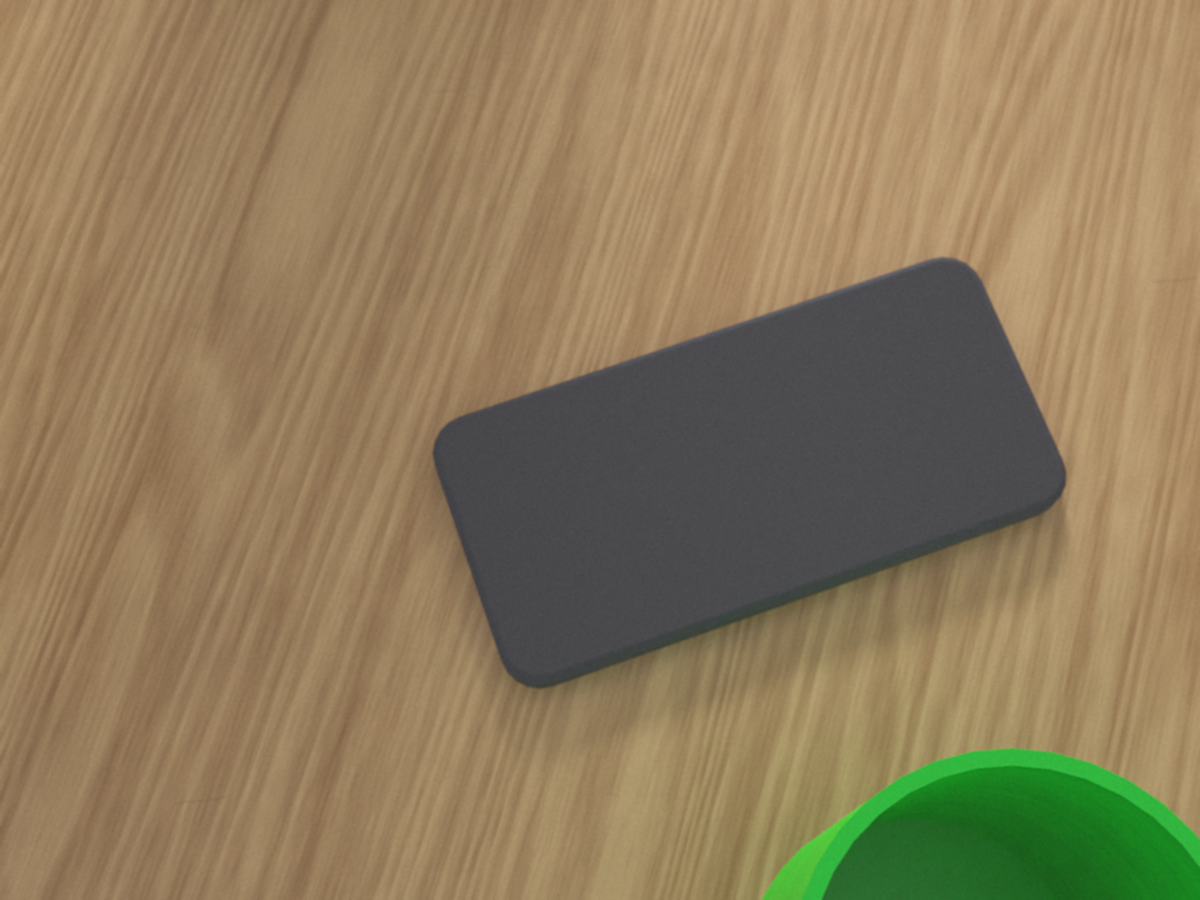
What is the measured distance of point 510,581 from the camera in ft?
1.34

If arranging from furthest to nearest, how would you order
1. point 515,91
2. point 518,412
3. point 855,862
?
point 515,91 → point 518,412 → point 855,862

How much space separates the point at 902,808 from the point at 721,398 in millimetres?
112

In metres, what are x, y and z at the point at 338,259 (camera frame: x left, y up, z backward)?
(0.067, 0.049, -0.443)

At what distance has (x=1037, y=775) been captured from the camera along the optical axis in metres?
0.31

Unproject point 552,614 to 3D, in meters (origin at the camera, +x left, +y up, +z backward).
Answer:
(0.011, -0.039, -0.408)

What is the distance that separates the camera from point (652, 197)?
1.471 feet

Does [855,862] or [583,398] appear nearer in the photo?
[855,862]

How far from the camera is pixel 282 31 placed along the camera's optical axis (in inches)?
18.23

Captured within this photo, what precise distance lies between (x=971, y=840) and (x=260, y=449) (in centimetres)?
19.3

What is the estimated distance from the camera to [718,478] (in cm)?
41.7

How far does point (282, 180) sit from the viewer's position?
1.477 feet

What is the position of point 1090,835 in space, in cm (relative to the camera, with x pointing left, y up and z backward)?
(-9.5, -7.5, -33.7)

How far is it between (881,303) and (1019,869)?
138 millimetres

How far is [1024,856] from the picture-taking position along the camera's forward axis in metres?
0.39

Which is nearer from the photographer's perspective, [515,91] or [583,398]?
[583,398]

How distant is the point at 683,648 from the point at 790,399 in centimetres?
6.6

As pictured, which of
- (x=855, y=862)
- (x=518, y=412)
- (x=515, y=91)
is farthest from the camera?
(x=515, y=91)

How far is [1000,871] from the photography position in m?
0.39

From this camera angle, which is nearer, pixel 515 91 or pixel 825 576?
pixel 825 576

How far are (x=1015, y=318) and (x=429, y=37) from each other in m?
0.17

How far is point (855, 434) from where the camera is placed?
42.1 cm

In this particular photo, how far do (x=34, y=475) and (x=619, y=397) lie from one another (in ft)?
0.47
